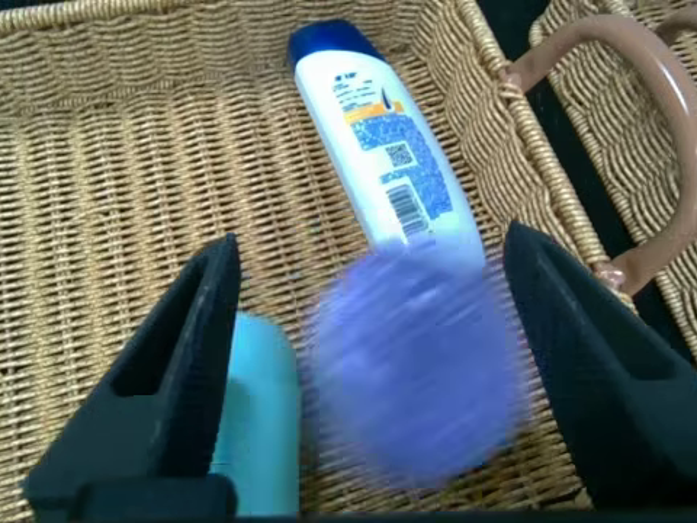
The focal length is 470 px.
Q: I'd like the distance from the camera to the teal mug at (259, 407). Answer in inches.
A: 6.3 inches from the camera.
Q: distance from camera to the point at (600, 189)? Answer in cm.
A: 29.2 centimetres, roughly.
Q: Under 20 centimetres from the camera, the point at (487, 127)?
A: no
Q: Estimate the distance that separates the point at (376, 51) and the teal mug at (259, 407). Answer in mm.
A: Around 210 millimetres.
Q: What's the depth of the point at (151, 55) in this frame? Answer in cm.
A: 26.0 centimetres.
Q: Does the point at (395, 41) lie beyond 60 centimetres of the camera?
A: no
